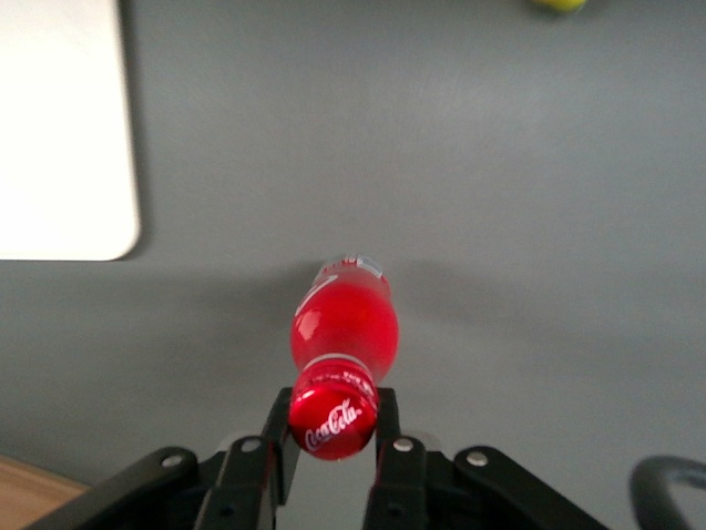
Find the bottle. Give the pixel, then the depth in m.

column 343, row 320, 0.181m

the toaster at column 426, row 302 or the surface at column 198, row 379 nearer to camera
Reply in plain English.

I can't see the toaster here.

